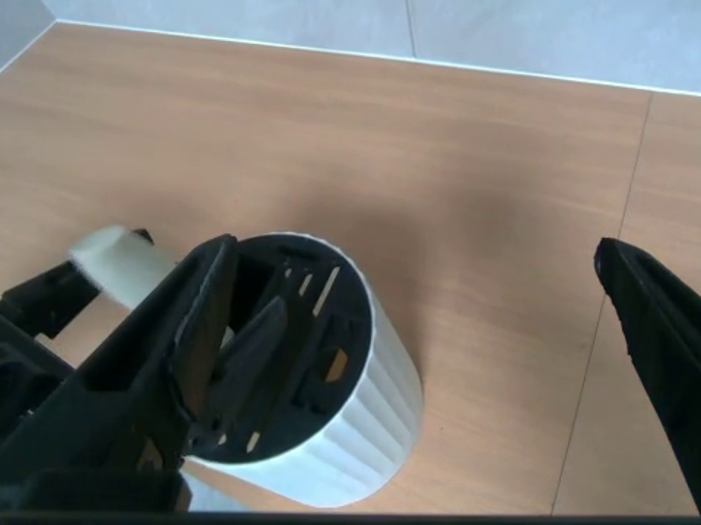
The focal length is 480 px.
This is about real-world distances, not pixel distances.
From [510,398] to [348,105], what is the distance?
0.465 m

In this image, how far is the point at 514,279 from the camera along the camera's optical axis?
48.5cm

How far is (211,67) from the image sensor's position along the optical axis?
0.830 meters

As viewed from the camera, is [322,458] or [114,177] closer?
[322,458]

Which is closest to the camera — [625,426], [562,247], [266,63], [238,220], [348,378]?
[348,378]

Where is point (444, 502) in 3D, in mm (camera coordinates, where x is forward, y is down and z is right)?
(392, 199, 78)

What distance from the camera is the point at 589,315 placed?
1.468ft

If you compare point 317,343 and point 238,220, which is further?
point 238,220

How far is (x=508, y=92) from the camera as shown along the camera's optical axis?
0.628m

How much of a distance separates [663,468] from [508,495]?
12.5 cm

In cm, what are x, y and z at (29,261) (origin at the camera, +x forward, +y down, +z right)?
(68.1, -0.1, -43.3)

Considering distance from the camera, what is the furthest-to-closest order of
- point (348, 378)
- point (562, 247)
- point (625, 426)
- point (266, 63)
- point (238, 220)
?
point (266, 63) > point (238, 220) > point (562, 247) > point (625, 426) > point (348, 378)

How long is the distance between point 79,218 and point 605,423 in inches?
27.71

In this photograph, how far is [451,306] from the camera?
48.7 cm

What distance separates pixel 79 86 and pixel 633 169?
0.917 m

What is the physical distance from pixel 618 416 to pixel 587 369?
0.046 m

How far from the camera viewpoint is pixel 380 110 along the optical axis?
2.211 feet

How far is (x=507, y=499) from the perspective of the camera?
1.260ft

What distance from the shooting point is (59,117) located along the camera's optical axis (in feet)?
2.837

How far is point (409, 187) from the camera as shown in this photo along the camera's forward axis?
0.583 meters

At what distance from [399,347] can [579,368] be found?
0.194 m

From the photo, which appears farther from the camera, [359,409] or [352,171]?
[352,171]

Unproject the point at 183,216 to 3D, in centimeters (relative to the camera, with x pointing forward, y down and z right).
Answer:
(65.5, -6.1, -22.1)
